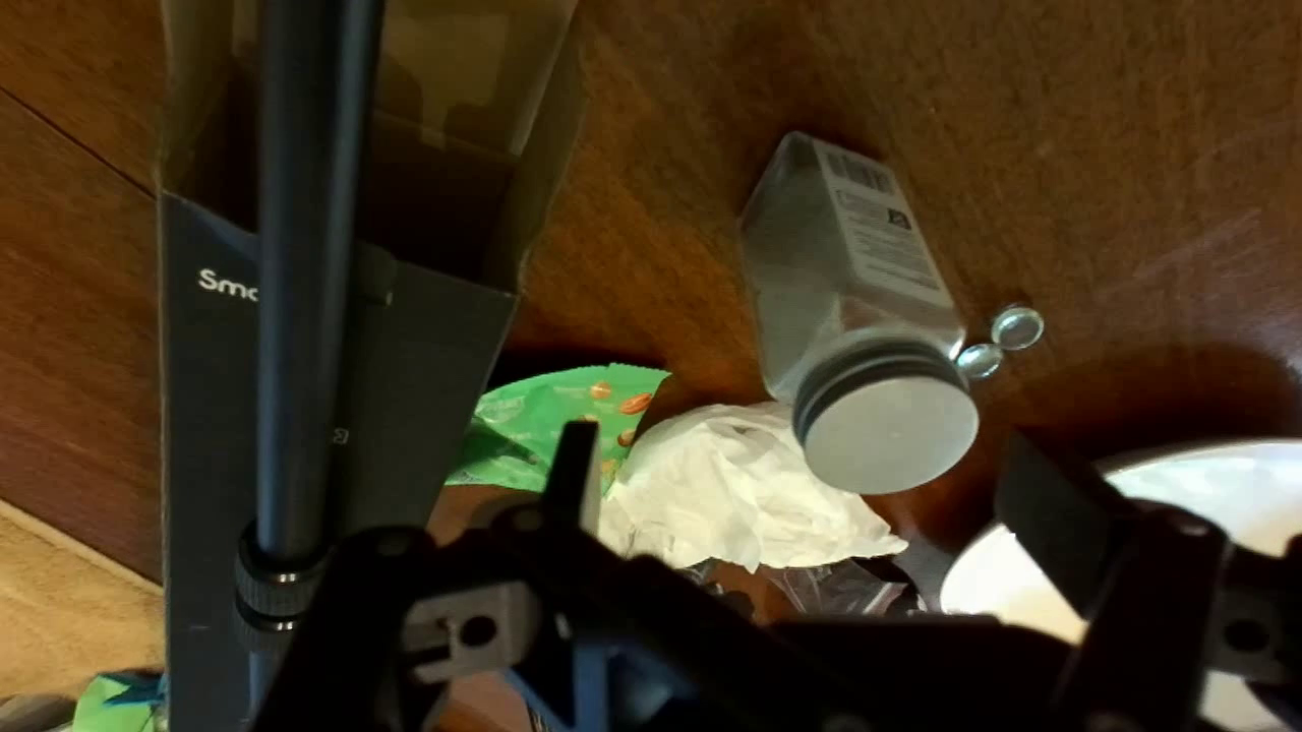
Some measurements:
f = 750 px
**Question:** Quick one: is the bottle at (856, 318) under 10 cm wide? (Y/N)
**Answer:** Y

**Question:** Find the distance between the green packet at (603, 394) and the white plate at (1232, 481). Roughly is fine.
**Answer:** Around 32 cm

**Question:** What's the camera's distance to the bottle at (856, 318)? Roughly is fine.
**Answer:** Around 18 cm

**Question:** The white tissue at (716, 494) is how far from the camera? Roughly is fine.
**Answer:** Around 34 cm

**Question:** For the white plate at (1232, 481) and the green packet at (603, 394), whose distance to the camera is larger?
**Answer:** The white plate

